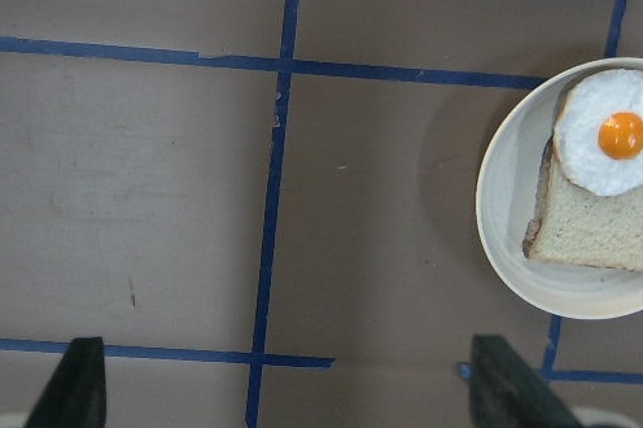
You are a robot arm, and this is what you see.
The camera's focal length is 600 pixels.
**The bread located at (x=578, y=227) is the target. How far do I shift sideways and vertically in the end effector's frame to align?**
Right 9.7 inches; down 1.7 inches

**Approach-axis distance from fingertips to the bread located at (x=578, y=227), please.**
11.3 inches

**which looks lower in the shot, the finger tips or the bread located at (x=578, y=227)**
The finger tips

